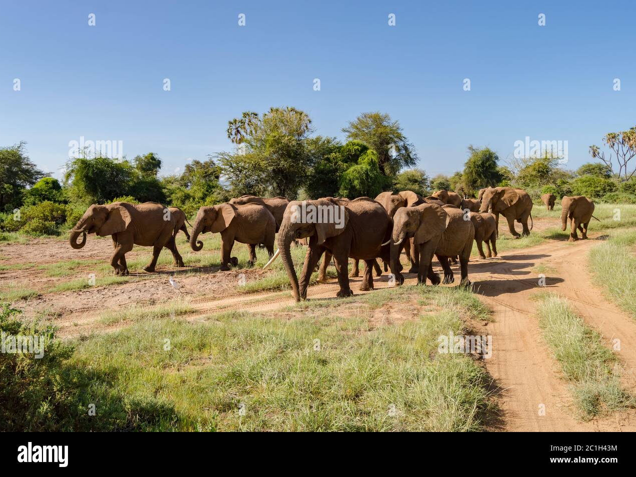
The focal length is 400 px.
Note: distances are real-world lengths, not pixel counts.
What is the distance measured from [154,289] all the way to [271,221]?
5445 mm

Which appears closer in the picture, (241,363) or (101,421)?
(101,421)

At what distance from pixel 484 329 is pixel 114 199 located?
33874 mm

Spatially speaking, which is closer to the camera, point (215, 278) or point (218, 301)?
point (218, 301)

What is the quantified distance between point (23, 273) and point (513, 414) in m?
16.1

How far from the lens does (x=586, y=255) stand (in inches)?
583

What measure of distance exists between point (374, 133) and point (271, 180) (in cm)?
2200

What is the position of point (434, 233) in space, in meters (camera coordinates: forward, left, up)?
(10.70, -3.15, 0.13)

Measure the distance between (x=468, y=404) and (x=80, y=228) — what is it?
13.5 metres

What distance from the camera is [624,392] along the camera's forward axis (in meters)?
5.10

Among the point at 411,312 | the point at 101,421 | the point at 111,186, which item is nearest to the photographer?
the point at 101,421

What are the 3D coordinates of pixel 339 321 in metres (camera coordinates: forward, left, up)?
(7.92, -0.43, -1.65)

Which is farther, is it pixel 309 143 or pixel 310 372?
pixel 309 143

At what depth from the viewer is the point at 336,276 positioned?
1399 centimetres

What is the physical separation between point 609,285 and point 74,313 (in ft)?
43.6

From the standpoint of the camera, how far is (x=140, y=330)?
739cm

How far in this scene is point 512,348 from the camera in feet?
23.0

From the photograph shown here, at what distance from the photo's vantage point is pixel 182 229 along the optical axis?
695 inches

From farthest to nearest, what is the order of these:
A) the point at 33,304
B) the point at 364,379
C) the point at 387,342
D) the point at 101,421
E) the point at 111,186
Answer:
1. the point at 111,186
2. the point at 33,304
3. the point at 387,342
4. the point at 364,379
5. the point at 101,421

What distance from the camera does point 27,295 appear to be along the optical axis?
10.7 metres

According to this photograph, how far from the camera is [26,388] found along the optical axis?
4398 mm

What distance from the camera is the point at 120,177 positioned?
36476 mm

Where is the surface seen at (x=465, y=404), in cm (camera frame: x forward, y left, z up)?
(474, -176, -198)
